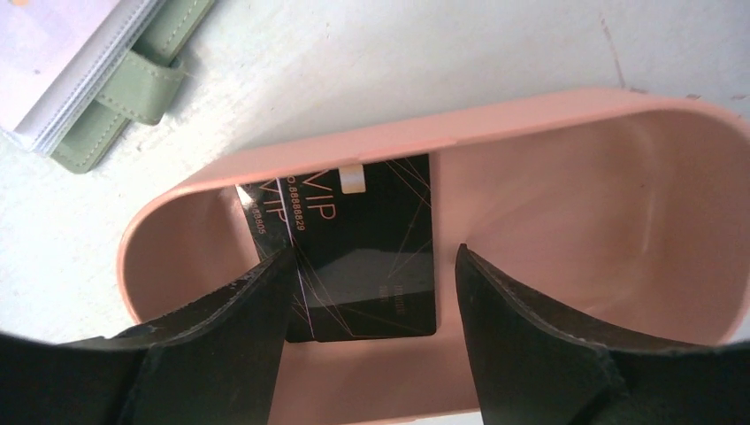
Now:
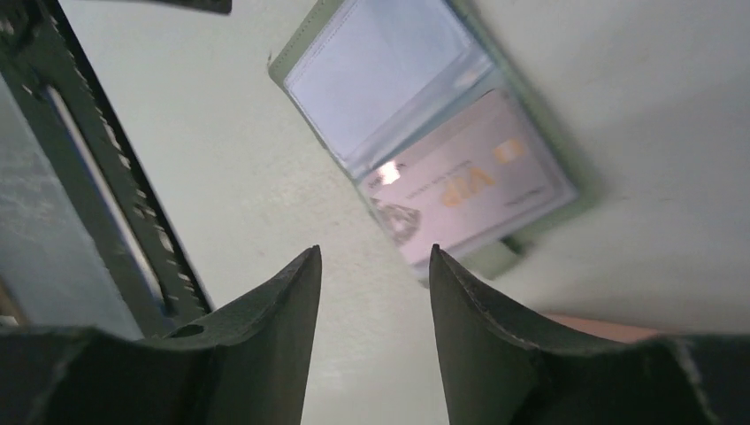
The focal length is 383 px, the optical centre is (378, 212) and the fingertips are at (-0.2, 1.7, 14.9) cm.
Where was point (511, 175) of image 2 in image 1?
out of view
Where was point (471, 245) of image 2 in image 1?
[88, 64]
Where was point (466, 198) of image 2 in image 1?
out of view
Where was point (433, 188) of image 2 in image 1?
out of view
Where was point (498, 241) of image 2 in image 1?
[128, 49]
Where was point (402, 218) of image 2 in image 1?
out of view
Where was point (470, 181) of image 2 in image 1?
out of view
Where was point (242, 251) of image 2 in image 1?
out of view
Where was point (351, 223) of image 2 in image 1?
out of view
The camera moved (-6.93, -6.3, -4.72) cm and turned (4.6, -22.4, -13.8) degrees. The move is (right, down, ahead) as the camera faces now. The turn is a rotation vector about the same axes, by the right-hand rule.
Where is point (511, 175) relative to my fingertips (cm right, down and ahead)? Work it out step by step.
In image 1: out of view, so can't triangulate
Depth by eye ~ 16.9 cm
Right of the camera = (x - centre x) * depth / focal length = (511 - 378) * 16.9 / 383 = 5.9 cm
Down from the camera = (y - centre y) * depth / focal length = (175 - 212) * 16.9 / 383 = -1.6 cm
From the fingertips = (right, down, depth) - fingertips = (5.9, -1.6, 16.9) - (-0.2, 1.7, 14.9) = (6.1, -3.3, 2.0) cm
Between the fingers? no
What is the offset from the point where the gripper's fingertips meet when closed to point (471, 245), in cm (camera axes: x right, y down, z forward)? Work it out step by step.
In image 1: (88, 64)
Lens distortion: small
Without the rotation = (88, 64) rotated by (-4.6, 22.4, 13.8) degrees = (311, 82)
Disparity in y = 82 - 245 = -163 px
Pixels from centre = 82 - 212 = -130 px
Depth = (focal length * move down - pixels from centre * move ahead) / disparity = (383 * (-6.3) - (-130) * (-4.72)) / (-163) = (-2412.9 - 613.6) / (-163) = -3026.5 / (-163) = 18.6 cm
Right of the camera = (x - centre x) * depth / focal length = (471 - 378) * 18.6 / 383 = 4.5 cm
Down from the camera = (y - centre y) * depth / focal length = (245 - 212) * 18.6 / 383 = 1.6 cm
From the fingertips = (right, down, depth) - fingertips = (4.5, 1.6, 18.6) - (-0.2, 1.7, 14.9) = (4.7, -0.1, 3.7) cm
Between the fingers? no
